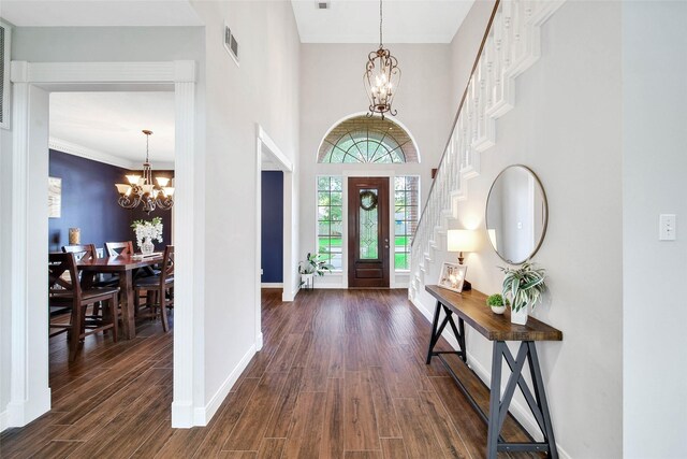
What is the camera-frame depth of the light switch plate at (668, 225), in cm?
135.4
